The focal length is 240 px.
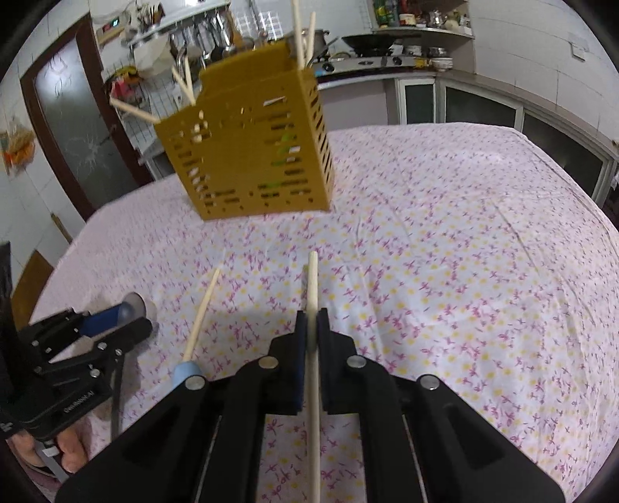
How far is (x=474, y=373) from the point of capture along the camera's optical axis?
0.325 ft

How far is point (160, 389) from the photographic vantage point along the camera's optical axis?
12.9 cm

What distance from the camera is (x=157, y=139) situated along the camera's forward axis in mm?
898

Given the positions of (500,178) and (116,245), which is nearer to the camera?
(500,178)

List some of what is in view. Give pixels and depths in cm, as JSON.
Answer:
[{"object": "wooden chopstick", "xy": [311, 294], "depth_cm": 14.1}]

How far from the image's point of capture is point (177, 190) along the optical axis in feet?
1.14

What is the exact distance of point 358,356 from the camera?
8.3 cm

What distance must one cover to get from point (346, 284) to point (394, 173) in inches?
5.96

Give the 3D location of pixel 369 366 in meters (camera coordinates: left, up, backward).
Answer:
(-0.021, -0.040, -0.077)

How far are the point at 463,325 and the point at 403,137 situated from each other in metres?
0.28

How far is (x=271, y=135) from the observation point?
0.577ft

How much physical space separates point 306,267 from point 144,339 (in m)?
0.14

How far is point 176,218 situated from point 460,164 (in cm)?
36.6

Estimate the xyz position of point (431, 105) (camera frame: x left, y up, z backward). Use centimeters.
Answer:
(-69.7, 86.0, -104.6)

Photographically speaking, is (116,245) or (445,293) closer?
(445,293)

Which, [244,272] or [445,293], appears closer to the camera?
[445,293]

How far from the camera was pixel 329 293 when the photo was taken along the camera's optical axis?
15.9 centimetres

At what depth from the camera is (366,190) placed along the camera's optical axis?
0.23 meters
